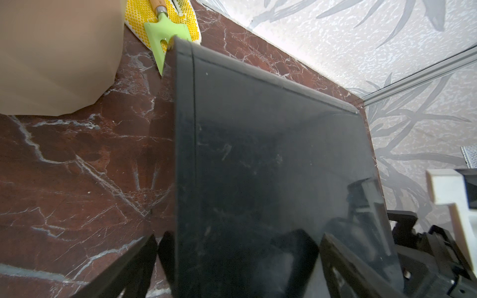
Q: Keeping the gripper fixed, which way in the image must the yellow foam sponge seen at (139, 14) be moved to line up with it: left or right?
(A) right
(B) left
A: A
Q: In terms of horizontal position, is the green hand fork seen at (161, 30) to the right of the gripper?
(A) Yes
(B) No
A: B
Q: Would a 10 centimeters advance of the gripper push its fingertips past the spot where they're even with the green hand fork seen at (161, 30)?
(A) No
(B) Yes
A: A
